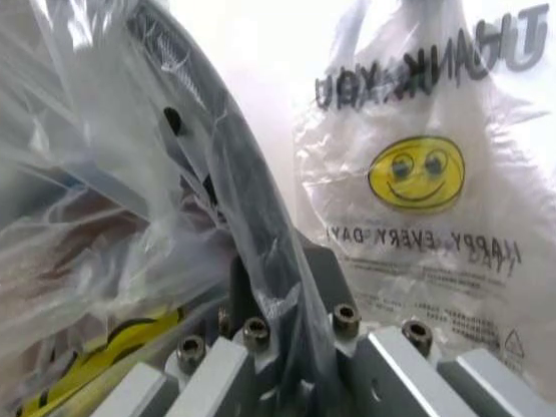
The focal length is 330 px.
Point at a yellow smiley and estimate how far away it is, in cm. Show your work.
Position in the image: (416, 174)
Endpoints: (369, 174), (464, 174)
Size in the image = 464 - 369 = 95 px
True size ≈ 10.2 cm
Depth = focal length * true size / size in the image = 330 * 10.2 / 95 = 35.4 cm
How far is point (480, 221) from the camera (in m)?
0.31
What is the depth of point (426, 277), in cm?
36.6
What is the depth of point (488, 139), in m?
0.29
